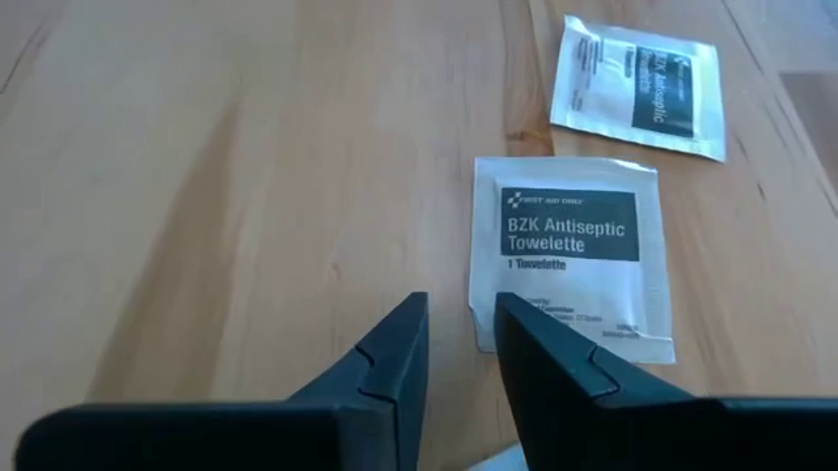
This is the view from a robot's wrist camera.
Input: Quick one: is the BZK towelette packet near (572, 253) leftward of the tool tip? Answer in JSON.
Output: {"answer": false}
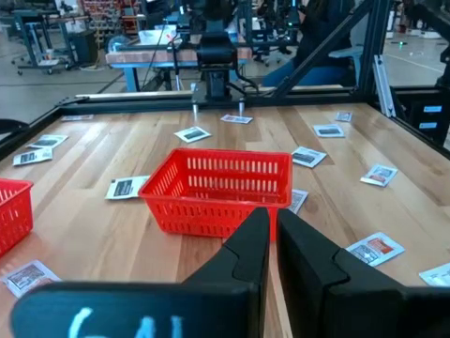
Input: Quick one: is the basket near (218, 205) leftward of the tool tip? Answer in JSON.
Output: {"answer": true}
